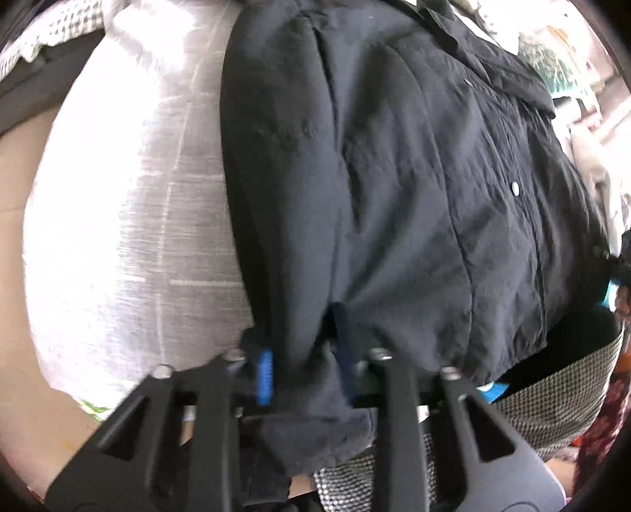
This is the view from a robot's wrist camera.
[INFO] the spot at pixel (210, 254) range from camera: 13.8 centimetres
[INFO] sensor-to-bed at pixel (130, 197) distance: 13.1 centimetres
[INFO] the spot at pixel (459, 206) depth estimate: 16.4 centimetres
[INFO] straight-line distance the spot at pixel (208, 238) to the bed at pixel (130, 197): 6.8 centimetres
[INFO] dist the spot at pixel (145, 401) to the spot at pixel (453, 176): 23.1 centimetres
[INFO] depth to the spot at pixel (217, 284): 13.7 centimetres
